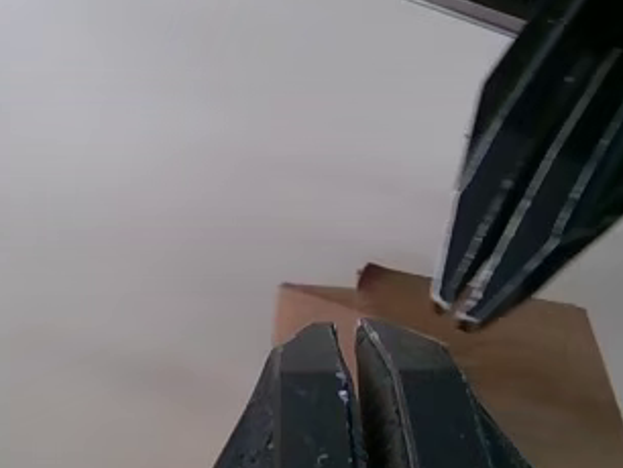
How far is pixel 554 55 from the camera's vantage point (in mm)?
141

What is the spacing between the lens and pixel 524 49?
0.474 ft

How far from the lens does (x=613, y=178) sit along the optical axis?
0.126m

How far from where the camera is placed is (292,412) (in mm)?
72

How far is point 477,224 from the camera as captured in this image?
12.4 cm

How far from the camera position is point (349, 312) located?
0.388 feet

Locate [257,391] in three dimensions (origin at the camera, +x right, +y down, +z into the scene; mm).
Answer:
(-6, 16, 81)

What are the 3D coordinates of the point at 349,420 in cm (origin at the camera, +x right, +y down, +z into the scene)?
(0.3, 1.7, 7.3)

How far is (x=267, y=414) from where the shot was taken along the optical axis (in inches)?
2.90

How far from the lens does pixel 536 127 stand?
13.3 centimetres

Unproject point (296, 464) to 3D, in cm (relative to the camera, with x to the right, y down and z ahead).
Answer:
(-0.1, 1.9, 6.6)

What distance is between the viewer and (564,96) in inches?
5.38
